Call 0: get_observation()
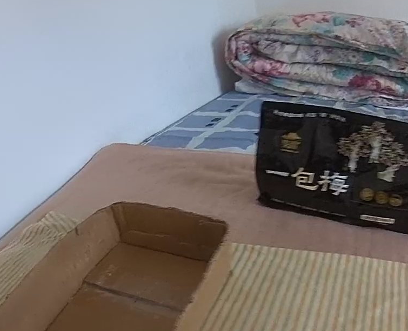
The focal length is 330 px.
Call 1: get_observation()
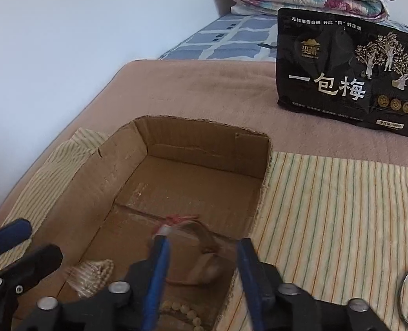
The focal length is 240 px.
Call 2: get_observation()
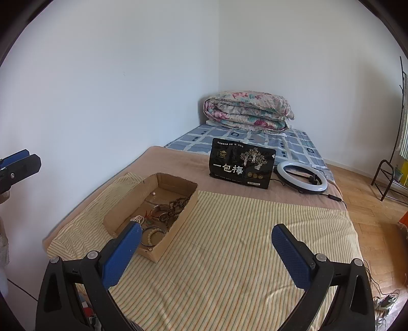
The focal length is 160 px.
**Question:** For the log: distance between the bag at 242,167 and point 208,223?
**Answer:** 24.8 cm.

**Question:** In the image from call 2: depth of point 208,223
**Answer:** 41.6 cm.

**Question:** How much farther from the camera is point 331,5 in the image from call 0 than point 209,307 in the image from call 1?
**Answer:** 119.8 cm.

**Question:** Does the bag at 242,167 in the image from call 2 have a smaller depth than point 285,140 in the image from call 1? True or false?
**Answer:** False.

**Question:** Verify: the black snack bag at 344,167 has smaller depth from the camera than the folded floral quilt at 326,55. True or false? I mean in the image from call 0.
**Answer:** True.

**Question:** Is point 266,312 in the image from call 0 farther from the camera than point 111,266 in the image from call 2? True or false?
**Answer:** True.

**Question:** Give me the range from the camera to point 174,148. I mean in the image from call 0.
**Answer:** 71.4 cm.

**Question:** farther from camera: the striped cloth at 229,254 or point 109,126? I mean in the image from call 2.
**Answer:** Point 109,126.

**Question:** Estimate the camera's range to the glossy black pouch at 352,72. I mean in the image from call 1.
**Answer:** 26.2 cm.

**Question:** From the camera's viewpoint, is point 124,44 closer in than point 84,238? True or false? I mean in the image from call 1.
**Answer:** False.

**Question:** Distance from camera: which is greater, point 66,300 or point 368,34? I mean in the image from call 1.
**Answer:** Point 368,34.

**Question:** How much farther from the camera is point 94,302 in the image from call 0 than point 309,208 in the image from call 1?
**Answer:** 10.4 cm.

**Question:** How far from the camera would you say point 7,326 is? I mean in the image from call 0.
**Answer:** 25.7 cm.

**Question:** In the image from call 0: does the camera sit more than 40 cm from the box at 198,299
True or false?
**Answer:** False.

